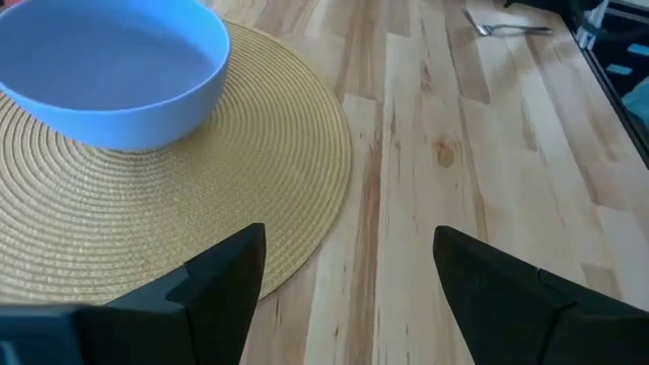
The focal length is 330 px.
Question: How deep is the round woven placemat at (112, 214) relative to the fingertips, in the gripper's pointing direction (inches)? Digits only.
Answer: 4.7

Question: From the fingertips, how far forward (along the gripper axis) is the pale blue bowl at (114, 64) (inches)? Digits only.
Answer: 8.2

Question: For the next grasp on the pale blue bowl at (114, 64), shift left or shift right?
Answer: left

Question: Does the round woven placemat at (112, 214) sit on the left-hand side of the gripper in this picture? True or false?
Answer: True.

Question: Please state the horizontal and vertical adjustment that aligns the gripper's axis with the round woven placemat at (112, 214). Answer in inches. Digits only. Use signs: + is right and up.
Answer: -6.6, -1.8

